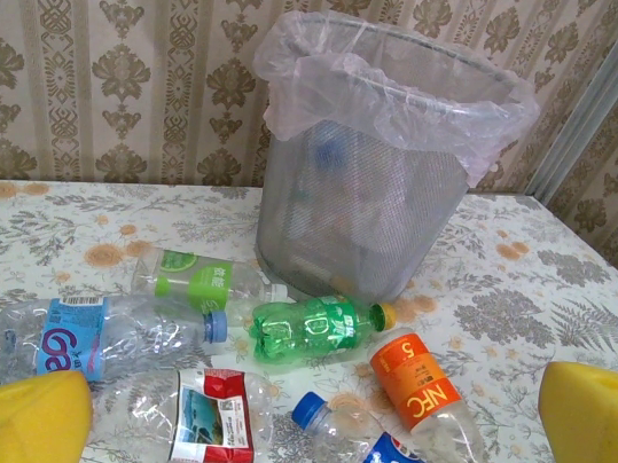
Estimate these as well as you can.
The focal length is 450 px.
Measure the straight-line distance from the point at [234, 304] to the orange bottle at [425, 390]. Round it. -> 20 cm.
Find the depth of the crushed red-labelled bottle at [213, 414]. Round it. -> 37 cm.
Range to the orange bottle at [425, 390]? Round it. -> 41 cm.
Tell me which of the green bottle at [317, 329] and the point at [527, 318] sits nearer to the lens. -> The green bottle at [317, 329].
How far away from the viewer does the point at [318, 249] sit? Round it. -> 48 cm.
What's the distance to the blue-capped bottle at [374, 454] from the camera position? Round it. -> 35 cm.
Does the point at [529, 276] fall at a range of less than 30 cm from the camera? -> No.
